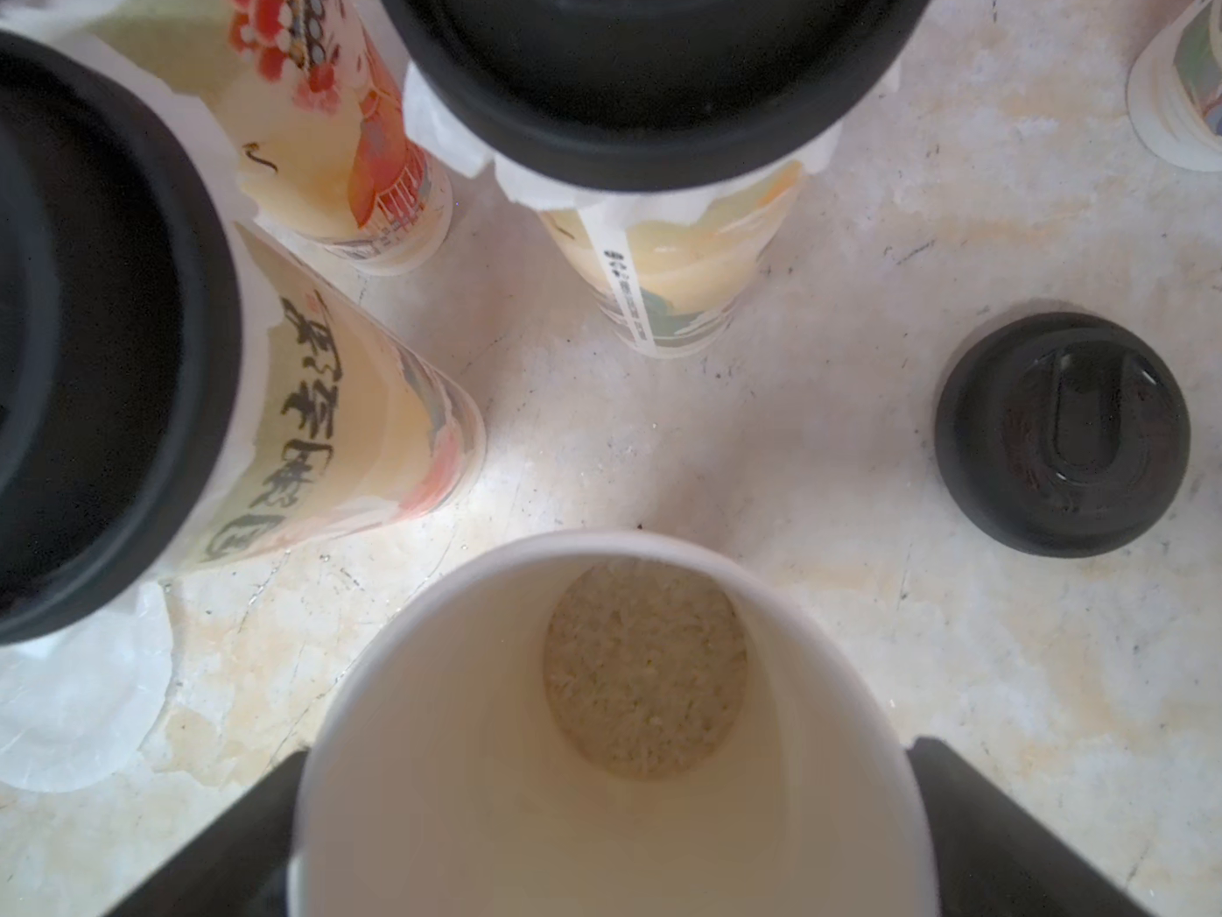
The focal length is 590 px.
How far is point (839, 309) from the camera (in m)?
0.250
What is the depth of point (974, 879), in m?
0.079
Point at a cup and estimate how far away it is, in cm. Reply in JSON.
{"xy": [77, 395], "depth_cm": 8.0}
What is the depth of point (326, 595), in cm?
26.2
